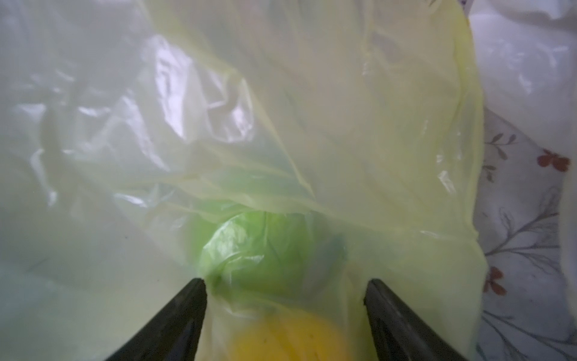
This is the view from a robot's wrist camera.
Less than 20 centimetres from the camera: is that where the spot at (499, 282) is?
yes
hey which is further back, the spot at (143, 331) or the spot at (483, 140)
spot at (483, 140)
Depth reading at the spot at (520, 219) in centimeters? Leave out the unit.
11.4
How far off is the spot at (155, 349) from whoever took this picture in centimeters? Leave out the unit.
6.1
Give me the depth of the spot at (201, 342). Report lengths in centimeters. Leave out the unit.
10.2
